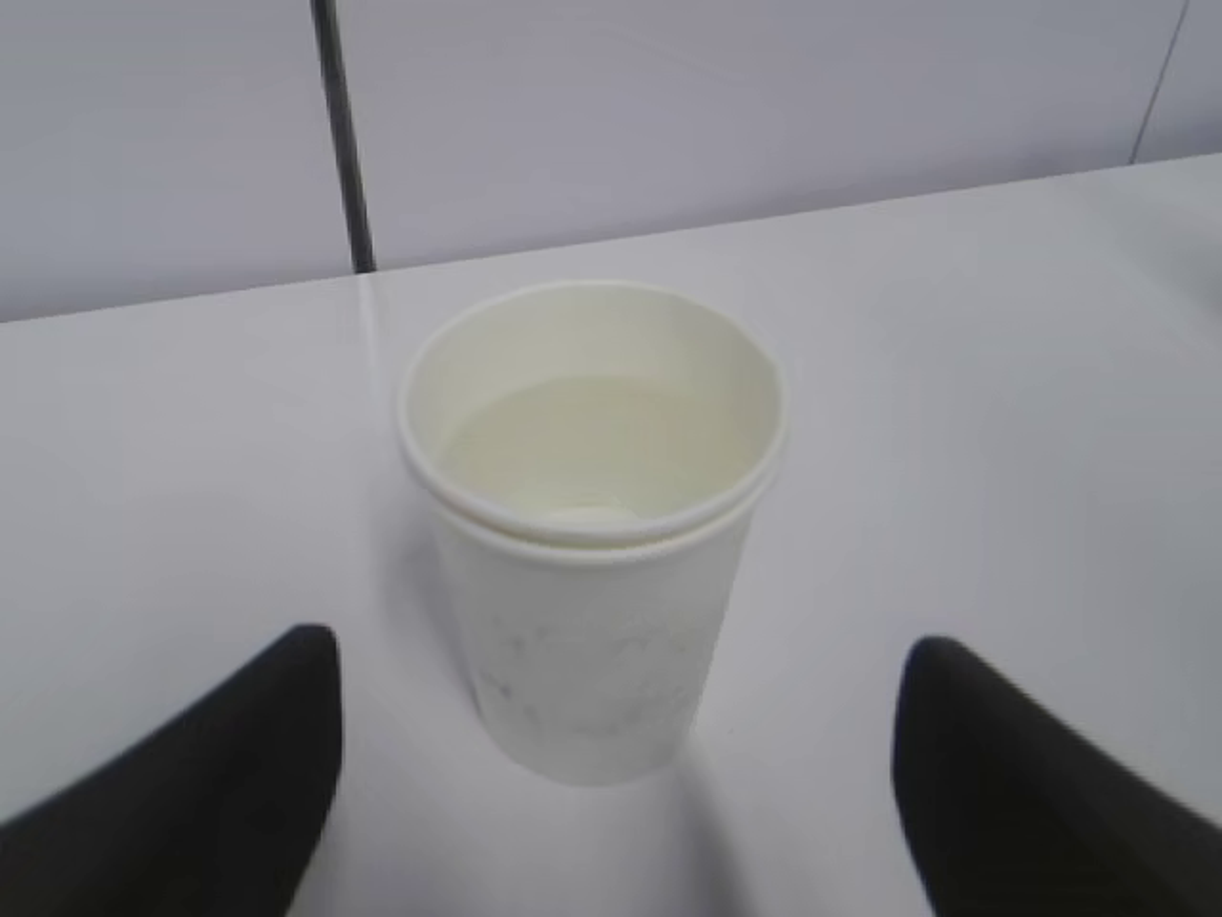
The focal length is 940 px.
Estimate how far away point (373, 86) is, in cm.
33.6
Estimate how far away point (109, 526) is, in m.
0.257
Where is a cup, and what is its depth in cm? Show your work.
Pixel: (592, 425)
Edges: (489, 728), (636, 286)
Apparent size = √((636 - 489)² + (728 - 286)²) = 466 px
Physical size ≈ 10.0 cm
Distance from the camera = focal length × physical size / apparent size = 940 × 10.0 / 466 = 20.2 cm
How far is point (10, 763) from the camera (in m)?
0.200
